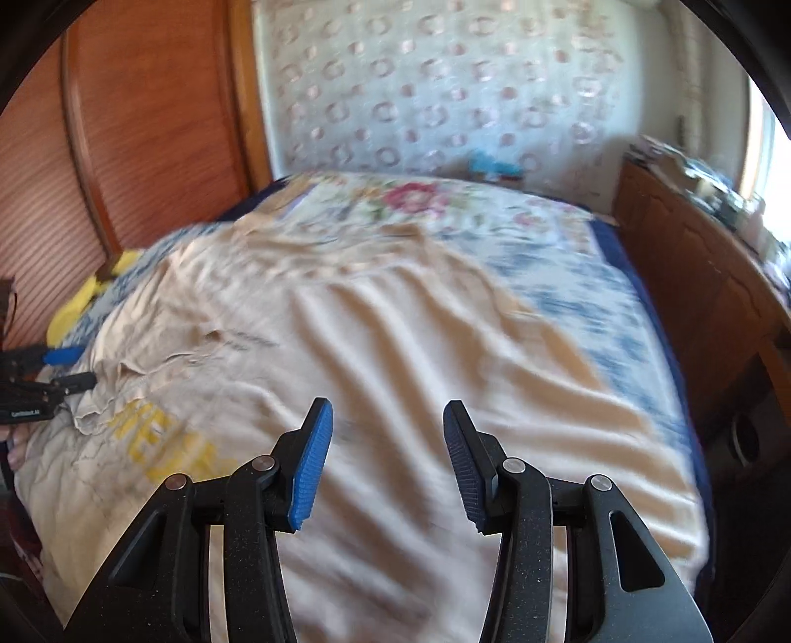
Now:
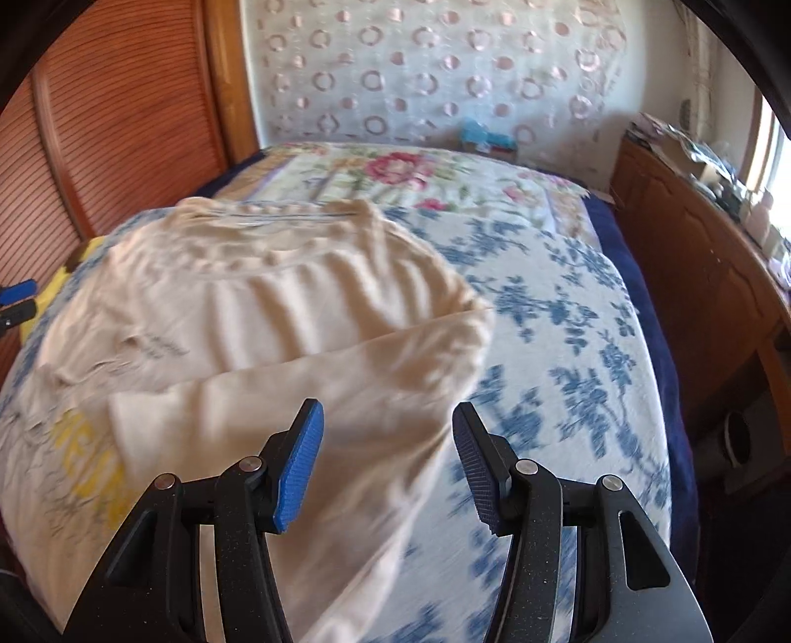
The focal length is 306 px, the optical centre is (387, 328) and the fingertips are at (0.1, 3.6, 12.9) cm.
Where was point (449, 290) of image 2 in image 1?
[503, 296]
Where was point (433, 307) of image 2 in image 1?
[493, 309]
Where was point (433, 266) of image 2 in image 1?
[487, 277]
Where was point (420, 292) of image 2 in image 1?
[480, 298]
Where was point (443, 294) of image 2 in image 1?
[499, 299]
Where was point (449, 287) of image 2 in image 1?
[502, 293]
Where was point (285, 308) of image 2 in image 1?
[370, 311]
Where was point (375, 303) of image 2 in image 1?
[448, 306]
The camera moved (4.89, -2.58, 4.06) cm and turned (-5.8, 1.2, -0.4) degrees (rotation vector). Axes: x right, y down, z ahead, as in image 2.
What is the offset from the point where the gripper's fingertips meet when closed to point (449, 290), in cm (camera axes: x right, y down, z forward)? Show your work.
In image 1: (503, 296)
Lens distortion: too large to triangulate
Depth ≈ 18.8 cm
Right of the camera = (x - centre x) * depth / focal length = (449 - 387) * 18.8 / 306 = 3.8 cm
Down from the camera = (y - centre y) * depth / focal length = (290 - 328) * 18.8 / 306 = -2.3 cm
Offset = (right, down, depth) - fingertips = (3.8, -2.3, 18.8) - (0.1, 3.6, 12.9) = (3.7, -5.9, 5.9) cm
Between the fingers? no
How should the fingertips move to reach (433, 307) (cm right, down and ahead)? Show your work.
In image 1: (493, 309)
Lens distortion: too large to triangulate
Depth ≈ 18.1 cm
Right of the camera = (x - centre x) * depth / focal length = (433 - 387) * 18.1 / 306 = 2.7 cm
Down from the camera = (y - centre y) * depth / focal length = (307 - 328) * 18.1 / 306 = -1.2 cm
Offset = (right, down, depth) - fingertips = (2.7, -1.2, 18.1) - (0.1, 3.6, 12.9) = (2.6, -4.8, 5.2) cm
Between the fingers? no
